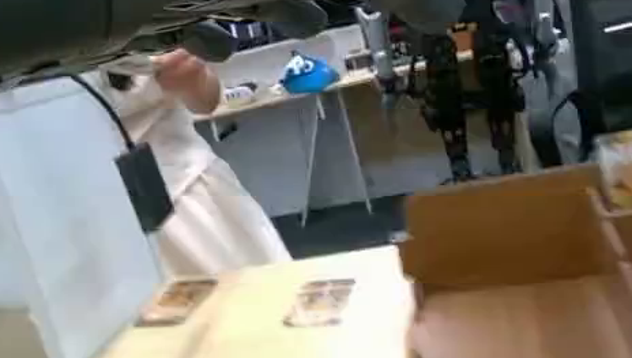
Give the pixel coordinates of any box.
(534, 221)

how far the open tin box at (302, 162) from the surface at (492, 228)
Not in this picture

